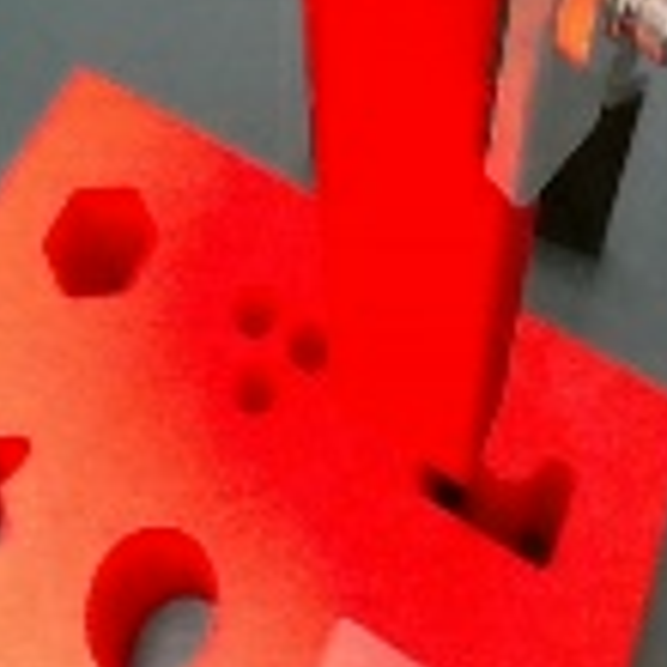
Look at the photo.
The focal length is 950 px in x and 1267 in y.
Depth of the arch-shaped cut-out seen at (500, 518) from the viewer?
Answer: About 299 mm
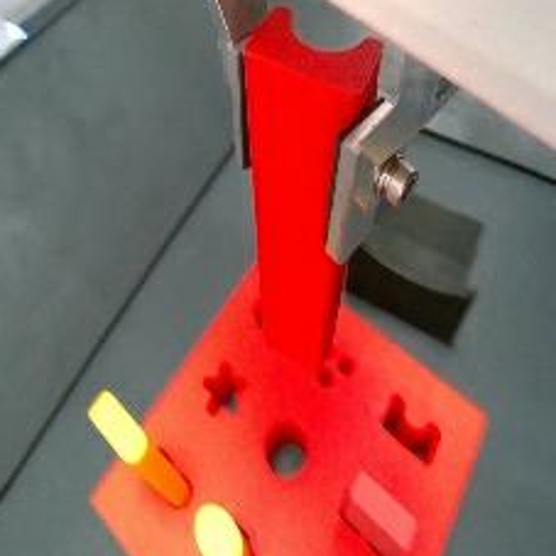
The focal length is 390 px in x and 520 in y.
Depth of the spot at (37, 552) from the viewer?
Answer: About 335 mm
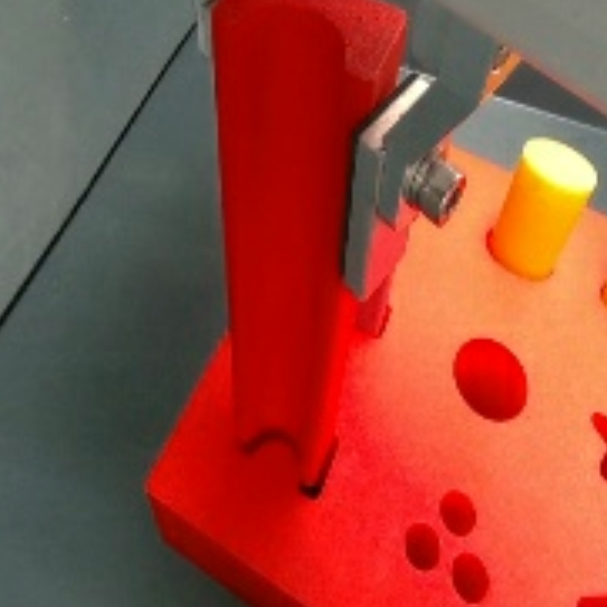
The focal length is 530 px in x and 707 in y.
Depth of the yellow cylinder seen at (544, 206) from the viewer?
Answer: About 258 mm
